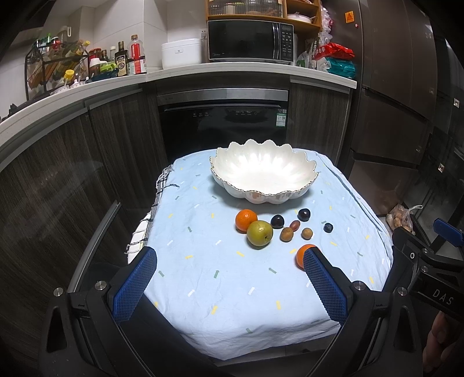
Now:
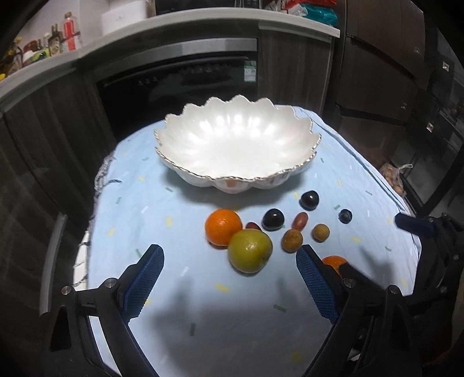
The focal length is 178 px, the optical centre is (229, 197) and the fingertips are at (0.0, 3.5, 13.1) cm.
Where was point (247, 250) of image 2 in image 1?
[258, 230]
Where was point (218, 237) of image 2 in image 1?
[242, 223]
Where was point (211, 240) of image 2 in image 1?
[238, 226]
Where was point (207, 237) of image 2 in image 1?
[236, 224]
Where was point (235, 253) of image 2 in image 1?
[251, 232]
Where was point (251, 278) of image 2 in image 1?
[258, 251]
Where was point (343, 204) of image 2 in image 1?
[329, 221]
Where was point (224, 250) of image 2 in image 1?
[244, 234]
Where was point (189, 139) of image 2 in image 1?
[231, 167]
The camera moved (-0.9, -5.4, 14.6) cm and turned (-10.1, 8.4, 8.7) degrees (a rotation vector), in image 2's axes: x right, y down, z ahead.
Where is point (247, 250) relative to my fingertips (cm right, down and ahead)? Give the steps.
In image 1: (258, 230)
Lens distortion: small
Corrected for the turn = (258, 230) rotated by (10.1, -8.4, -8.7) degrees = (234, 195)
Parallax in y = 195 - 250 = -55 px
Pixels from centre = 195 - 197 = -2 px
Depth = (focal length * move down - pixels from centre * move ahead) / parallax = (178 * (-5.4) - (-2) * 14.6) / (-55) = (-961.2 - (-29.2)) / (-55) = -932 / (-55) = 16.9 cm
Right of the camera: about 1.8 cm
Down from the camera: about 5.2 cm
Offset = (right, down, depth) - fingertips = (1.8, 5.2, 16.9) - (0.0, 3.5, 13.1) = (1.8, 1.7, 3.8) cm
Between the fingers? no
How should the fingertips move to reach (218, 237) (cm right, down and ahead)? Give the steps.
In image 1: (242, 223)
Lens distortion: small
Corrected for the turn = (242, 223) rotated by (10.1, -8.4, -8.7) degrees = (217, 191)
Parallax in y = 191 - 237 = -46 px
Pixels from centre = 191 - 197 = -6 px
Depth = (focal length * move down - pixels from centre * move ahead) / parallax = (178 * (-5.4) - (-6) * 14.6) / (-46) = (-961.2 - (-87.6)) / (-46) = -873.6 / (-46) = 19.0 cm
Right of the camera = (x - centre x) * depth / focal length = (218 - 229) * 19.0 / 178 = -1.2 cm
Down from the camera = (y - centre y) * depth / focal length = (237 - 197) * 19.0 / 178 = 4.3 cm
Offset = (right, down, depth) - fingertips = (-1.2, 4.3, 19.0) - (0.0, 3.5, 13.1) = (-1.2, 0.8, 5.9) cm
Between the fingers? no
